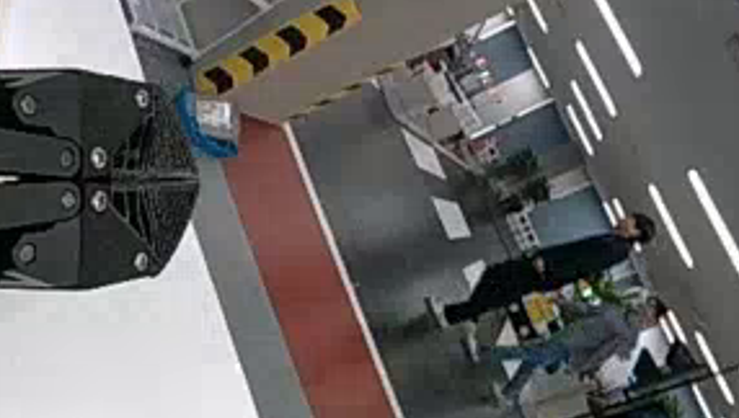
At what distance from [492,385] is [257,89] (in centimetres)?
409.9

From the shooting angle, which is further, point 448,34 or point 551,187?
point 551,187

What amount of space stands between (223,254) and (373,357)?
1.253 m

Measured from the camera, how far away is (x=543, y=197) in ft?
46.483

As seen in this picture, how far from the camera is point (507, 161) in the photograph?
13.841m

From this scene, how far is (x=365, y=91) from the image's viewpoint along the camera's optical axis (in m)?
5.868

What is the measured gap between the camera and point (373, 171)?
4759 mm

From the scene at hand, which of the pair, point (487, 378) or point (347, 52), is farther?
point (487, 378)

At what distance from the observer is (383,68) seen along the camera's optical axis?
295.7cm

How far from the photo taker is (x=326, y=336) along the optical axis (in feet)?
8.740

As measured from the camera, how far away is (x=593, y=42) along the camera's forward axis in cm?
727.3

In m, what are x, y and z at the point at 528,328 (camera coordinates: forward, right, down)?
(8.681, 2.453, 1.842)

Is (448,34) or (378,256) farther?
(378,256)

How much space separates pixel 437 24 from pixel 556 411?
5.594m

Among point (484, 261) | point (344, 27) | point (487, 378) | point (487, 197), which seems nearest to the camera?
point (344, 27)

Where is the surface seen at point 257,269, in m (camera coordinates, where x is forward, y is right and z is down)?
(2.321, -0.456, 0.244)

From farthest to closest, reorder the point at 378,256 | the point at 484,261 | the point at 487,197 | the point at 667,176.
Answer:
the point at 487,197 → the point at 484,261 → the point at 667,176 → the point at 378,256

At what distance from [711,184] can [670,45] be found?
1559 mm

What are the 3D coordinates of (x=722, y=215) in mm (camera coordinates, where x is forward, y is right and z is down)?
(5535, 3560, 65)

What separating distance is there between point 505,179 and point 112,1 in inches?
538.58

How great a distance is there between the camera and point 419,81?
6902mm

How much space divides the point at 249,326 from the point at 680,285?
9.139 metres

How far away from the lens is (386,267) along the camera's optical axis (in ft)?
13.092
